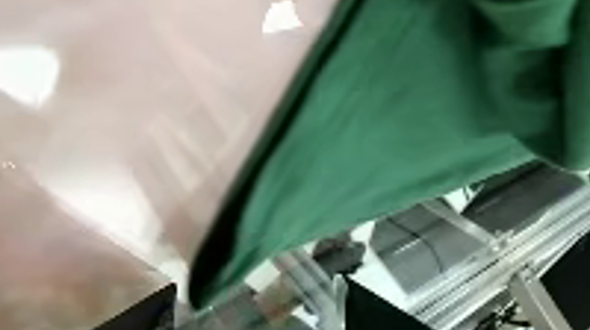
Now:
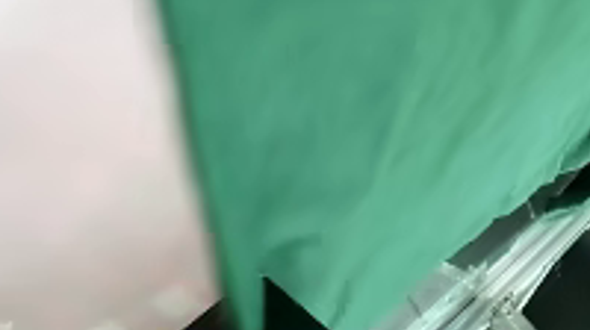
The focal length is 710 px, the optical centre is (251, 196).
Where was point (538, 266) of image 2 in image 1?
[563, 239]
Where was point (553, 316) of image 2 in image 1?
[569, 288]
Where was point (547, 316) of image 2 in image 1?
[564, 287]
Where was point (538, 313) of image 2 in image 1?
[556, 283]
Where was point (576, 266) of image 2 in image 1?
out of view
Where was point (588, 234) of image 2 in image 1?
out of view
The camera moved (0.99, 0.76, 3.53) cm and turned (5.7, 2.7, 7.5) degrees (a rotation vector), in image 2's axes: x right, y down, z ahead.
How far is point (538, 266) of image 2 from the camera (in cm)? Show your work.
Same point in image 1: (563, 239)
Lens distortion: small
Without the rotation = (563, 239) rotated by (-5.7, -2.7, -7.5) degrees = (534, 270)
Parallax in x = 534 - 538 = -4 px, too small to triangulate
Depth by eye ≈ 63.3 cm
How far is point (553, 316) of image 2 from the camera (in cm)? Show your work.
Same point in image 1: (569, 288)
Lens distortion: small
Without the rotation = (569, 288) rotated by (-5.7, -2.7, -7.5) degrees = (548, 318)
Parallax in x = 548 - 553 = -5 px, too small to triangulate
Depth by eye ≈ 70.4 cm
